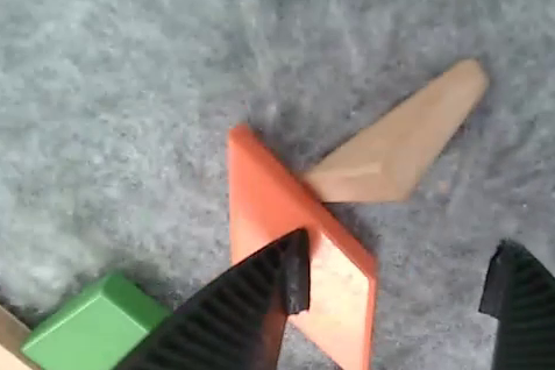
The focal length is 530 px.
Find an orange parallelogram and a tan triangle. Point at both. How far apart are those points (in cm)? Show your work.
Orange parallelogram: pixel (272, 205), depth ≈ 11.6 cm
Tan triangle: pixel (378, 165), depth ≈ 10.0 cm
Gap across the image ≈ 2.4 cm
Depth gap = 11.6 - 10.0 = 1.6 cm
Distance = sqrt(gap across the image^2 + depth gap^2) = sqrt(2.4^2 + 1.6^2) = 2.9 cm
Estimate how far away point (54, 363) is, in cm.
13.8
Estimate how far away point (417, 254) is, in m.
0.128
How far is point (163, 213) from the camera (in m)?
0.129
